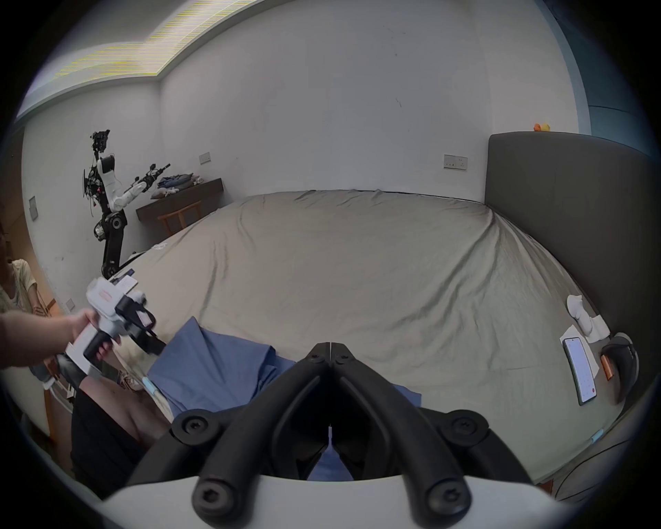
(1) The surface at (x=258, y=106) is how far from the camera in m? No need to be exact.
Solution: around 1.16 m
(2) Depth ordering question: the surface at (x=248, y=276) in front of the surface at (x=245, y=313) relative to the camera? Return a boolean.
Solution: false
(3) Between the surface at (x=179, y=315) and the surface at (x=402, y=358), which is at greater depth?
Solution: the surface at (x=179, y=315)
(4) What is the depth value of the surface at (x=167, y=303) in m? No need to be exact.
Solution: around 0.43 m
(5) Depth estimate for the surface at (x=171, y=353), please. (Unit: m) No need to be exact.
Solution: around 0.28 m
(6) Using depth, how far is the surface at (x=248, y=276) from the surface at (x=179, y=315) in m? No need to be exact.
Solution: around 0.22 m
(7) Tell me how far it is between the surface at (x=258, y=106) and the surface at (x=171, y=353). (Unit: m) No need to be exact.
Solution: around 1.72 m
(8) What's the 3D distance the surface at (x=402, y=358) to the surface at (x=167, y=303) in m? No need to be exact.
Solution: around 0.60 m
